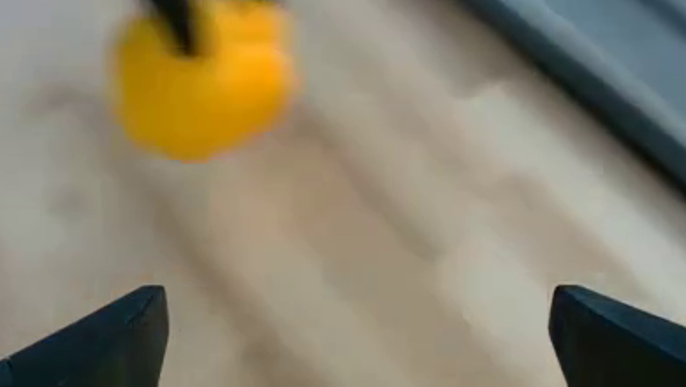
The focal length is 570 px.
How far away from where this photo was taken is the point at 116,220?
322 mm

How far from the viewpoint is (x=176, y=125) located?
0.247 meters

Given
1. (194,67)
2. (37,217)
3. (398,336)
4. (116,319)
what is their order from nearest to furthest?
(116,319) → (194,67) → (398,336) → (37,217)

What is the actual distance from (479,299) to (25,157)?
0.922 feet

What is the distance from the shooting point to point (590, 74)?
1.157 feet

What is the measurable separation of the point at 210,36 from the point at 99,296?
0.155 meters

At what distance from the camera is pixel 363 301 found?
30.1 cm

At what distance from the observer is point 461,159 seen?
0.344 meters

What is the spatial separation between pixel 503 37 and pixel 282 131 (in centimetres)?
15.9

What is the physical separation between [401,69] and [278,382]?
212 millimetres

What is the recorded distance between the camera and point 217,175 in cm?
33.7

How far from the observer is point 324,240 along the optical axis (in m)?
0.317

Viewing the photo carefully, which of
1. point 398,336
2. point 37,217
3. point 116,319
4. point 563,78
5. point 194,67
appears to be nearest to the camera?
point 116,319

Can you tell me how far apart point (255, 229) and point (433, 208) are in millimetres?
102

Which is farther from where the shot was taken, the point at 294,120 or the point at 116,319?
the point at 294,120

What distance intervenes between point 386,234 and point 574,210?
10.8 cm

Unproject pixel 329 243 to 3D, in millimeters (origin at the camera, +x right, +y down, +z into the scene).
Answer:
(-8, 28, 316)

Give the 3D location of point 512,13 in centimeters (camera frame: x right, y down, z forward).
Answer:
(10.9, -11.6, 37.8)

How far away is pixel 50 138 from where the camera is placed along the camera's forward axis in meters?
0.349

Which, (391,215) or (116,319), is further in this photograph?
(391,215)

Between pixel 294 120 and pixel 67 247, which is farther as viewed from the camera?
pixel 294 120

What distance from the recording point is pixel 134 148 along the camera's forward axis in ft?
1.133

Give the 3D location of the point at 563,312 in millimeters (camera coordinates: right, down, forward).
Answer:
(40, 22, 104)
